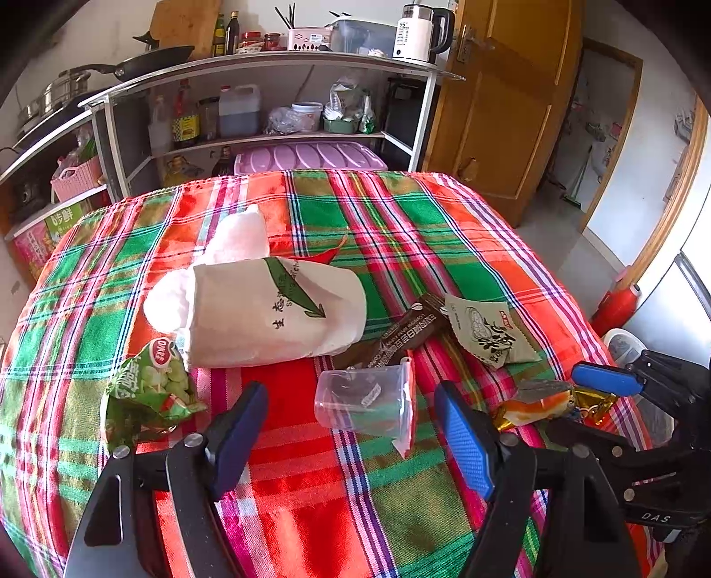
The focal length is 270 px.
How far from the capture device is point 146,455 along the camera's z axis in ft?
0.199

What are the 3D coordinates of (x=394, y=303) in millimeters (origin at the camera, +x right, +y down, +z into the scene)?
(29, -5, 186)

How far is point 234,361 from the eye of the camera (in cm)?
10.5

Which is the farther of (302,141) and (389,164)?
(389,164)

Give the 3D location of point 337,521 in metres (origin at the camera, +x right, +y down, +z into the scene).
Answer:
(-0.007, 0.093, 0.094)

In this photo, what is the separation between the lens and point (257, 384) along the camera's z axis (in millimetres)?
105

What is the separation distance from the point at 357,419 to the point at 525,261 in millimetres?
246

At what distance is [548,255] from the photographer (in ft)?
4.324

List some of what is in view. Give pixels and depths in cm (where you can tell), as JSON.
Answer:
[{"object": "panelled brown wooden door", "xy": [511, 111], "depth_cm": 81.3}, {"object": "plaid-covered desk", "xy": [311, 511], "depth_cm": 9.5}, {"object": "clear plastic cup", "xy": [365, 400]}]

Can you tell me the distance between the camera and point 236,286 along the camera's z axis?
0.083m

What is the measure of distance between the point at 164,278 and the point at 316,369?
0.093 m

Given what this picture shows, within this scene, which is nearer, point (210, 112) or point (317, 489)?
point (317, 489)

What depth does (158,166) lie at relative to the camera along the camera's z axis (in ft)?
2.698

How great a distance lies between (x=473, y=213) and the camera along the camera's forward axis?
29.4 centimetres

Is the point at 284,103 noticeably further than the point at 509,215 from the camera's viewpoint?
No

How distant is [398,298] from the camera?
0.190m

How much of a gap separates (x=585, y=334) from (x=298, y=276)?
0.837 ft

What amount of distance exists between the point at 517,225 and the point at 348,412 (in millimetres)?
1738
